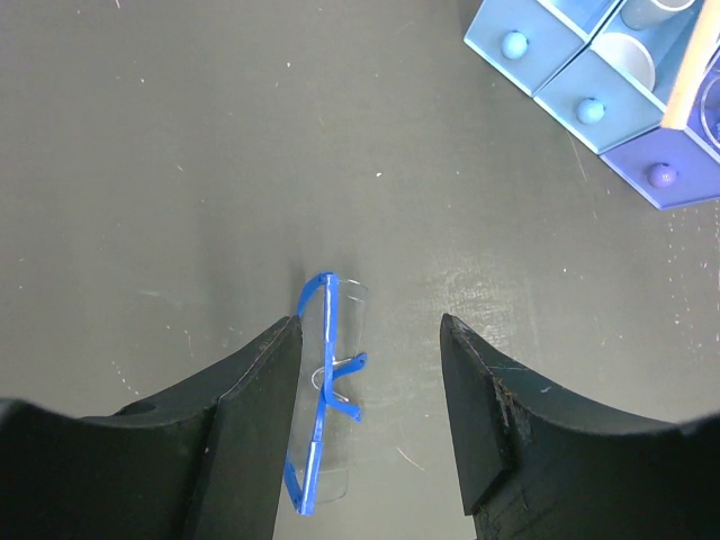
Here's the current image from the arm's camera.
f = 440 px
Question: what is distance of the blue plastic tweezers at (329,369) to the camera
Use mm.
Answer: 280

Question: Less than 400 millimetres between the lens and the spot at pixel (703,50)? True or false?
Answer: true

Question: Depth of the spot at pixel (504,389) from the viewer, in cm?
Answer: 8.3

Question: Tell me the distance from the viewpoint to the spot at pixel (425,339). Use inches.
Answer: 13.1

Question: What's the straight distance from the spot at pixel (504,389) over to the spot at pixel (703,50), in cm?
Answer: 25.2

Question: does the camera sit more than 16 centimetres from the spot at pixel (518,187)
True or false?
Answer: true

